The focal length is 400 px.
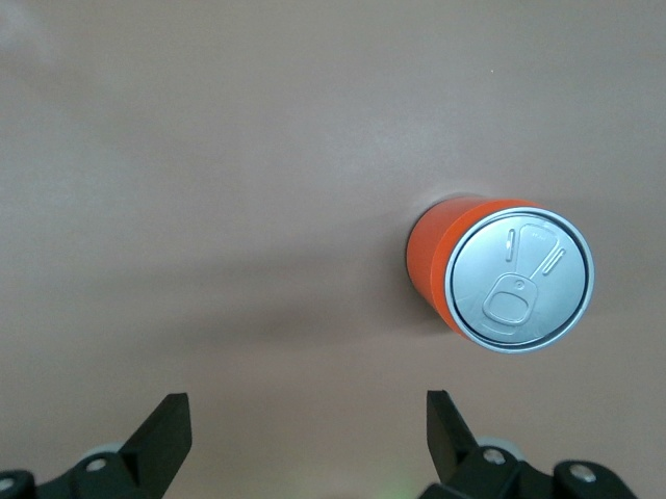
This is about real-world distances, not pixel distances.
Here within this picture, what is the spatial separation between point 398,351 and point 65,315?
0.561 meters

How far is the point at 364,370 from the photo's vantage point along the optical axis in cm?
67.6

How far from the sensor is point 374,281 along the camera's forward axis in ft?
2.141

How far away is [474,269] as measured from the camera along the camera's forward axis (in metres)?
0.440

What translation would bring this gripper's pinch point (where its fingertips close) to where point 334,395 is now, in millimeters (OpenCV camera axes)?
(9, 186, 520)

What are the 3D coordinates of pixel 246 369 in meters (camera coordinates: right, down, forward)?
(-0.151, 0.200, 0.679)

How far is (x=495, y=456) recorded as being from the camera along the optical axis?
10.8 centimetres

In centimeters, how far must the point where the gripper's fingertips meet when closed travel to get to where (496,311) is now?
34.1

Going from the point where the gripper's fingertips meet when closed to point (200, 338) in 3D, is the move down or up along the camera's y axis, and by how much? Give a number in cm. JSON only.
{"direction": "down", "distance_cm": 8.6}

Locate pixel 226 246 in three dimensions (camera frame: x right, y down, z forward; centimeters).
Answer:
(-17.6, -0.7, 64.8)

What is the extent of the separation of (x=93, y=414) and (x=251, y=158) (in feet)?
1.718

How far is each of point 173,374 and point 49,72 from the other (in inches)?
20.31

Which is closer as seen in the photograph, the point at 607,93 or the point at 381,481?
the point at 607,93

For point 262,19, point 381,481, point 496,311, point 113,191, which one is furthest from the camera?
point 381,481

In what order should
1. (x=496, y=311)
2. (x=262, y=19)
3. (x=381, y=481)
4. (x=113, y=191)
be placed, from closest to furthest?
(x=496, y=311) → (x=262, y=19) → (x=113, y=191) → (x=381, y=481)

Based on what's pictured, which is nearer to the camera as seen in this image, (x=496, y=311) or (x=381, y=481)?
(x=496, y=311)

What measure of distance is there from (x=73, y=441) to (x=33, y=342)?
0.190 metres

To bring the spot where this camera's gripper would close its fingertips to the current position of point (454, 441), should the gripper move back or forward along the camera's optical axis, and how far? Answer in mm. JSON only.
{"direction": "back", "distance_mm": 49}

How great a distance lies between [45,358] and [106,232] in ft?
0.821

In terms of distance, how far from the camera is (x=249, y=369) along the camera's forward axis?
679 millimetres

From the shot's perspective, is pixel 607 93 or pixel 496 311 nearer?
pixel 496 311

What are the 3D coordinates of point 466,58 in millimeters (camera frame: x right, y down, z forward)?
(196, -288, 599)

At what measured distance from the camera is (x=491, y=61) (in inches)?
23.57

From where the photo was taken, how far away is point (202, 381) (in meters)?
0.683

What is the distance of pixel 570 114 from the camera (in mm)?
608

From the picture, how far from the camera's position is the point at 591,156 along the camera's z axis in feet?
2.022

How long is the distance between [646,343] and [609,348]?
6.1 cm
